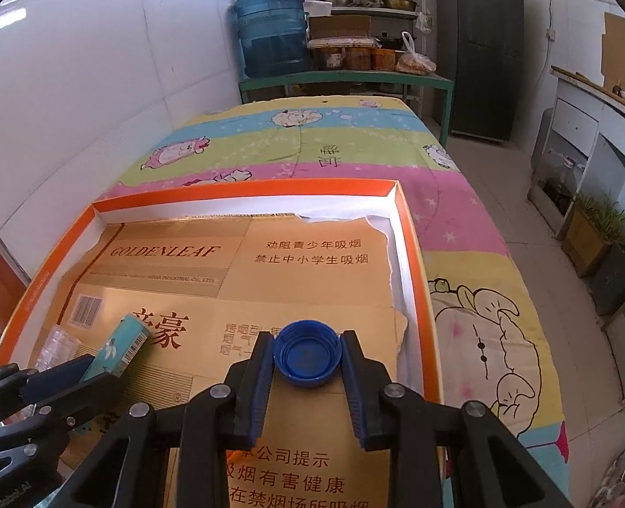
What is the depth value of the surface at <354, 370>?
A: 0.088 meters
B: 0.052 meters
C: 0.244 meters
D: 0.146 meters
A: 0.088 meters
what is distance of the surface at <259, 432> to the camera
A: 0.068 meters
B: 0.033 meters
A: 0.068 meters
What is the distance between the camera and the surface at <107, 187>?
A: 0.341 meters
B: 0.734 meters
C: 1.578 meters
D: 0.159 meters
A: 0.341 meters
How far away does the surface at <422, 353> sit from the point where this was shot?
A: 0.409 meters
B: 0.105 meters
C: 0.208 meters
B: 0.105 meters
Compare the depth of the surface at <168, 171> and the surface at <225, 139>. Which is farther?
A: the surface at <168, 171>
B: the surface at <225, 139>
B: the surface at <225, 139>
Let me know the depth of the surface at <511, 380>.
A: 0.048 meters
B: 0.106 meters
B: 0.106 meters
